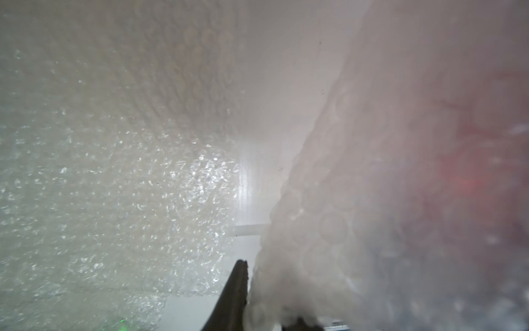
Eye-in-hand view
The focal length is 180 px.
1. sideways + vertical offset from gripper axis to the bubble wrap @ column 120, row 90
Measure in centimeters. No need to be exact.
Left by 10 cm / up by 7 cm
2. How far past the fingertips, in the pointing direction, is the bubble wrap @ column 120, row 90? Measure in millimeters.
70 mm
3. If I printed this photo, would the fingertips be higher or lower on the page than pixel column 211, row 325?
Higher
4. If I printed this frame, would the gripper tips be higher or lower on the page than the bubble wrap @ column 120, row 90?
Lower
